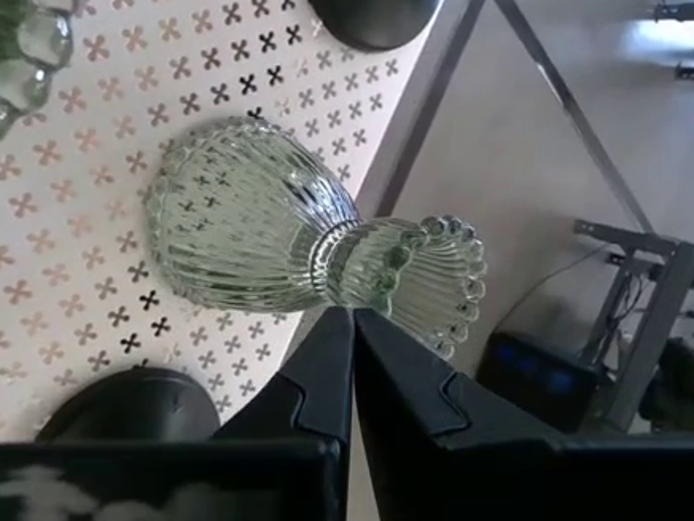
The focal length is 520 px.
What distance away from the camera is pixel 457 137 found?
188.3 cm

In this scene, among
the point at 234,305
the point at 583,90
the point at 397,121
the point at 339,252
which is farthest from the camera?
the point at 583,90

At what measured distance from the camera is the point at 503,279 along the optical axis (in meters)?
2.374

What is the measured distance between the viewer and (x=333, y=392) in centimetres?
7.0

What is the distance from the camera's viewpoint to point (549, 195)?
2472 millimetres

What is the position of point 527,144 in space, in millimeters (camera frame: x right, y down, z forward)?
(753, -488, 2213)

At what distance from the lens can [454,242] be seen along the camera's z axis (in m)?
0.118

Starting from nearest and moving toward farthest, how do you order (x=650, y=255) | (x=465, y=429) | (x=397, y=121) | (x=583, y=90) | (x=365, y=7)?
(x=465, y=429) → (x=365, y=7) → (x=397, y=121) → (x=583, y=90) → (x=650, y=255)

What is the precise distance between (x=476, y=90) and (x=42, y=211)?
193.0 centimetres

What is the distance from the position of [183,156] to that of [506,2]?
6.687ft

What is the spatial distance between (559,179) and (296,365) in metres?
2.641

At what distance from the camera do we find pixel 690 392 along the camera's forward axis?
2.851m

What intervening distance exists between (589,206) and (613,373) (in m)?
0.889

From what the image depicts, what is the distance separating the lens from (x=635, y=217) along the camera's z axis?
326.8cm

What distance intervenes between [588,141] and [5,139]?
2.818 meters

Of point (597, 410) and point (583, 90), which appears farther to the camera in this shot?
point (583, 90)

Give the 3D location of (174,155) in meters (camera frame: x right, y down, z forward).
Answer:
(-0.055, -0.033, 0.161)

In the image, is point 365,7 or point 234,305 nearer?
point 234,305

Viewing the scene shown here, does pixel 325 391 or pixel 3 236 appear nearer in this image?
pixel 325 391

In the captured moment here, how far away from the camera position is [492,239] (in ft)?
7.307

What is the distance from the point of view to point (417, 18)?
0.201 m

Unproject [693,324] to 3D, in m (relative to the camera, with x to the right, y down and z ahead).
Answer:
(1.774, 0.326, 2.766)

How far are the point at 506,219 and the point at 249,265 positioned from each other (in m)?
2.233
